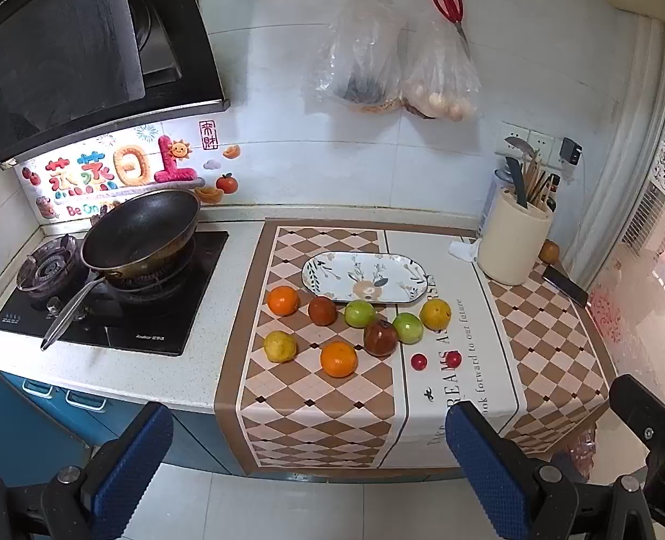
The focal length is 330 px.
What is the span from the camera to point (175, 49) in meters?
0.50

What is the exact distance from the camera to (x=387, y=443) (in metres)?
0.57

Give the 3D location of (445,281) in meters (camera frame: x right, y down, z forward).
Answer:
(0.271, 0.024, 0.762)

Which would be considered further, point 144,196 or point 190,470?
point 190,470

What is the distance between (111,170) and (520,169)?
3.558 ft

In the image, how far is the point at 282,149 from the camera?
2.617 ft

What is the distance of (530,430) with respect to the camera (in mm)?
572

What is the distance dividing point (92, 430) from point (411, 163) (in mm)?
1282

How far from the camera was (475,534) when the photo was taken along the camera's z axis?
2.896ft

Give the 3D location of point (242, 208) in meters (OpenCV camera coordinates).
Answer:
(-0.254, -0.179, 0.907)

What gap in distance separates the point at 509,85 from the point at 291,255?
71.4 cm

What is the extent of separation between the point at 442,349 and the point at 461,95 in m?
0.53

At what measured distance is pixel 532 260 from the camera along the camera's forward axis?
2.345 ft

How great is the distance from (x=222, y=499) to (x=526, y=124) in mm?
1587

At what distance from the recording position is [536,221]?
64.2 centimetres

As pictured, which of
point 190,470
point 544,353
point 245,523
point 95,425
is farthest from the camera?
point 190,470

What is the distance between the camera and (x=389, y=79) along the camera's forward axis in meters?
0.61

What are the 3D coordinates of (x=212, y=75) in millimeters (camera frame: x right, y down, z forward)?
(-235, -412, 568)

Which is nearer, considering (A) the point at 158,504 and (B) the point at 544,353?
(B) the point at 544,353

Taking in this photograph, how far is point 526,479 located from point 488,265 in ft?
2.60

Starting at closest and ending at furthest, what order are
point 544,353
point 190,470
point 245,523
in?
point 544,353 < point 245,523 < point 190,470

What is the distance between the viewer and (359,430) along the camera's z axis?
53.5 centimetres

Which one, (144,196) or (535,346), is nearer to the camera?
(535,346)
